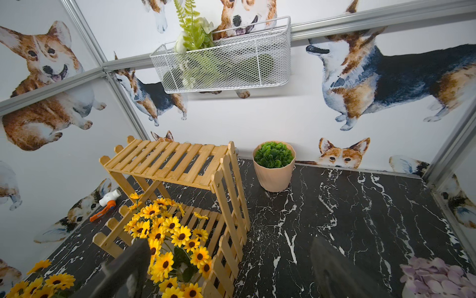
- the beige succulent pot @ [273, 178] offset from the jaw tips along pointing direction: 14.5 in
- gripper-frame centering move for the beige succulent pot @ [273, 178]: 5.1 in to the right, 8.5 in down
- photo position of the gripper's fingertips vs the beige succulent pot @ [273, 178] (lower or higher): lower
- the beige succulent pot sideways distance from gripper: 5.1 in to the right
